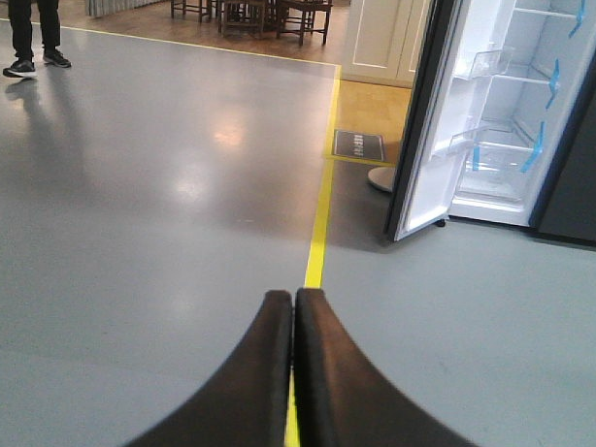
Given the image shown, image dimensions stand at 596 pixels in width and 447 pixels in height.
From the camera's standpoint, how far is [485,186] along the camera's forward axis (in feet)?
6.771

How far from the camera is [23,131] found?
249.1 cm

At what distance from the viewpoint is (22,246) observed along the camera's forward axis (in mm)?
1628

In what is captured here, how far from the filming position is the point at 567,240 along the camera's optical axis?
6.687 feet

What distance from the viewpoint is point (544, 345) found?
146.8 centimetres

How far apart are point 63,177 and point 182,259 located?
32.27 inches

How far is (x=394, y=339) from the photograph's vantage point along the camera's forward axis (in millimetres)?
1423

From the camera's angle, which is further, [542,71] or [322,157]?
[322,157]

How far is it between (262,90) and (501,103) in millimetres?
1868

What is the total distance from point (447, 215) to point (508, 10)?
867 millimetres

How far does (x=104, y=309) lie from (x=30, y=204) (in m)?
0.741

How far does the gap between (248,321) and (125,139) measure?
5.007 ft

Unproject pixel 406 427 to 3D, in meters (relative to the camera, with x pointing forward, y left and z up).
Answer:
(0.067, -0.015, -0.027)

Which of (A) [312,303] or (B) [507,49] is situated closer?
(A) [312,303]

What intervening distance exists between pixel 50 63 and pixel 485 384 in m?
3.682

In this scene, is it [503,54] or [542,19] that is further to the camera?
[542,19]

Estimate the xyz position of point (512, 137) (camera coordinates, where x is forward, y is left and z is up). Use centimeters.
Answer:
(224.3, -99.3, 40.3)

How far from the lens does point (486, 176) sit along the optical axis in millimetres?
2040

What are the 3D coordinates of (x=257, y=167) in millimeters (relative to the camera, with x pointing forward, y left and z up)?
(2380, 201, 281)

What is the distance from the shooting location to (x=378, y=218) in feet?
6.698

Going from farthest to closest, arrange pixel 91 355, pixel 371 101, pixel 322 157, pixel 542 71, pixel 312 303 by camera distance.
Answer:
pixel 371 101 > pixel 322 157 > pixel 542 71 > pixel 91 355 > pixel 312 303

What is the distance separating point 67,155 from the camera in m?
2.287

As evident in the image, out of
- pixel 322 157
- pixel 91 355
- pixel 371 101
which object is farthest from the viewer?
pixel 371 101
